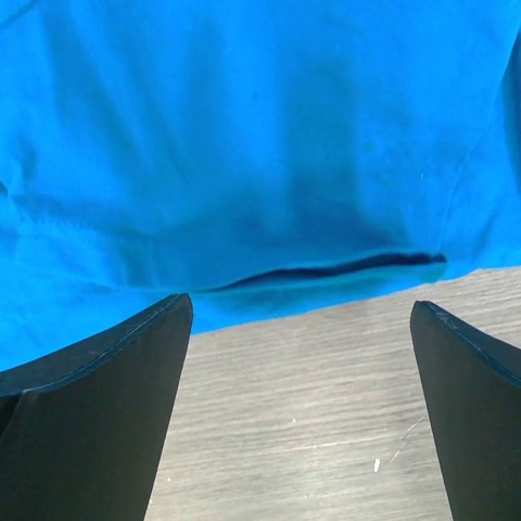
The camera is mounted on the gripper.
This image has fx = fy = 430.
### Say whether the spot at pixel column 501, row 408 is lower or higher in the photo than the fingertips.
lower

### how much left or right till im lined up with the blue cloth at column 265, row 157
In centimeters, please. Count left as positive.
1.4

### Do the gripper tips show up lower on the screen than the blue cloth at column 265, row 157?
yes

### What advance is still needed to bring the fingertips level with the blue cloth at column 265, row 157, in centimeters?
5.6

